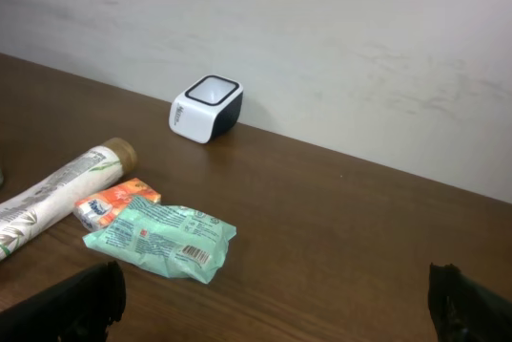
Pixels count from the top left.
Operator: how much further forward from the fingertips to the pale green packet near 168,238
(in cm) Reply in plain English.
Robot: The fingertips would draw level with the pale green packet near 168,238 after a forward move of 16.4 cm.
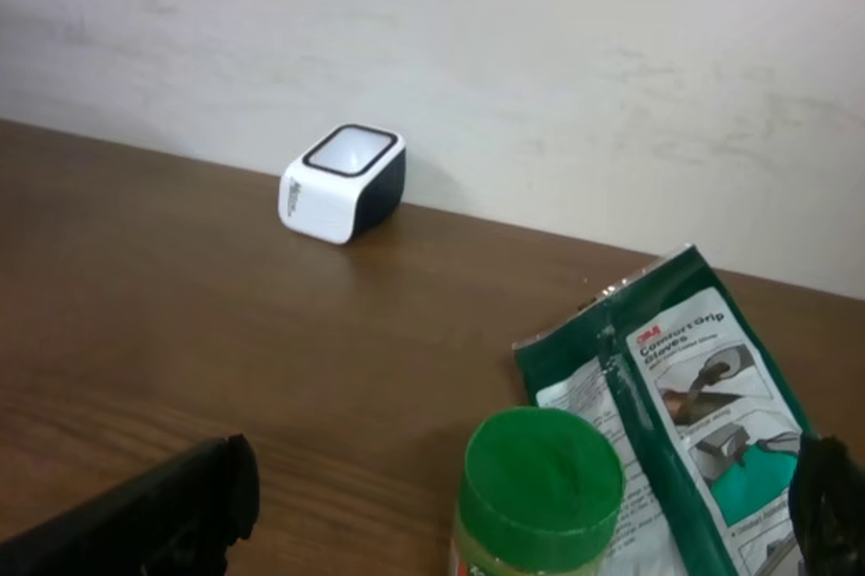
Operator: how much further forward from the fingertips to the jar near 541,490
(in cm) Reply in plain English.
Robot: The fingertips would draw level with the jar near 541,490 after a forward move of 8.1 cm.
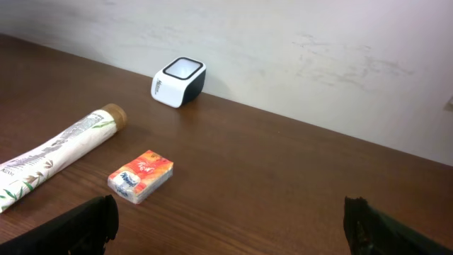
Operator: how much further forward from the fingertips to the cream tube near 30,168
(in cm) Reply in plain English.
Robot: The fingertips would draw level with the cream tube near 30,168 after a forward move of 15.2 cm.
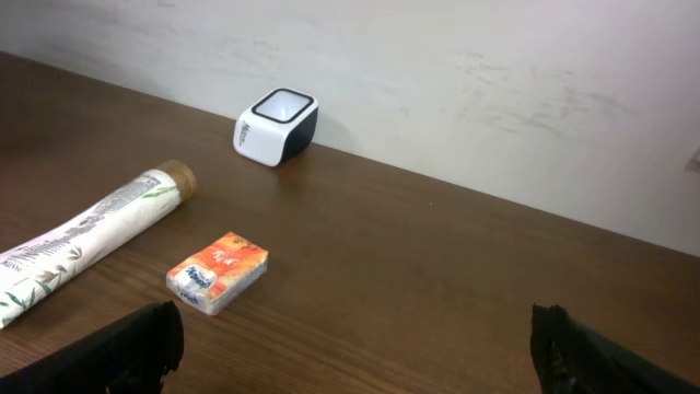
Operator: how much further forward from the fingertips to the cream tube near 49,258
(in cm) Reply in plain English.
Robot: The fingertips would draw level with the cream tube near 49,258 after a forward move of 15.4 cm.
